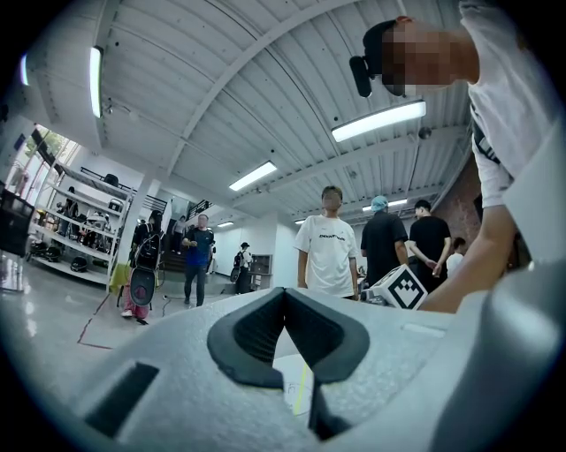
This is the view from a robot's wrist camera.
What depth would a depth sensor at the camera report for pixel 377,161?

223 cm

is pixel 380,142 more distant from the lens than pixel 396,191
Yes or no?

No

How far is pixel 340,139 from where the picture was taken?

151 cm

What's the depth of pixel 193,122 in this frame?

141 cm

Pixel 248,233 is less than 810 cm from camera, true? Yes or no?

Yes

